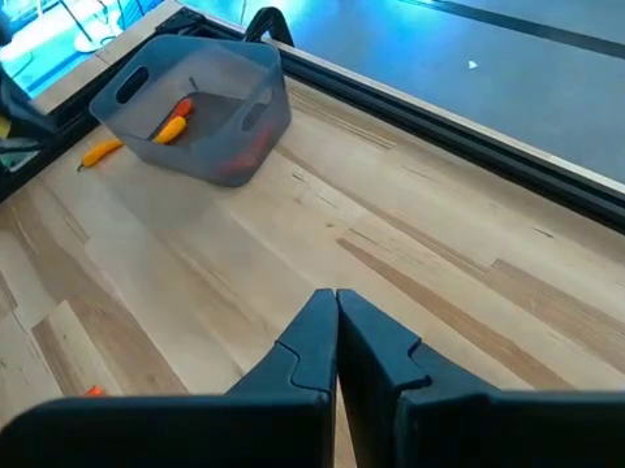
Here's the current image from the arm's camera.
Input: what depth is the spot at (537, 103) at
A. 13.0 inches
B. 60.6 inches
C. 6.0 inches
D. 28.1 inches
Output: B
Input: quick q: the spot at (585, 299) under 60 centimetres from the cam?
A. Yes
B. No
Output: A
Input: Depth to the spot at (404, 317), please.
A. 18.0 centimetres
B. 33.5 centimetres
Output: B
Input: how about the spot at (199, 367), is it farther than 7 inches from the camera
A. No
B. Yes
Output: B
